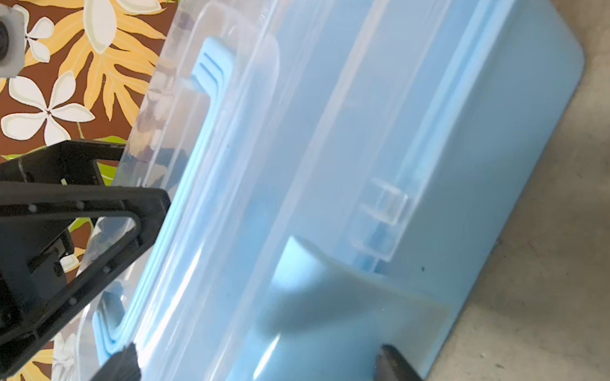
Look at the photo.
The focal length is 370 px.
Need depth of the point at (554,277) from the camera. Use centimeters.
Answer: 15.6 cm
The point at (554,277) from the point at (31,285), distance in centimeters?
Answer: 20.4 cm
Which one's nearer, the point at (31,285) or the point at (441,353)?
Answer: the point at (31,285)
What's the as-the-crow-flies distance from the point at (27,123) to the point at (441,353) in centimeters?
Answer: 71.0 cm
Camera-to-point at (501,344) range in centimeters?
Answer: 16.3 cm
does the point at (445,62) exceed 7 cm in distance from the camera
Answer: yes
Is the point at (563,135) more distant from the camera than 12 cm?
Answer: yes
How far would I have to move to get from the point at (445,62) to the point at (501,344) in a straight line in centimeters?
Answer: 10.7 cm
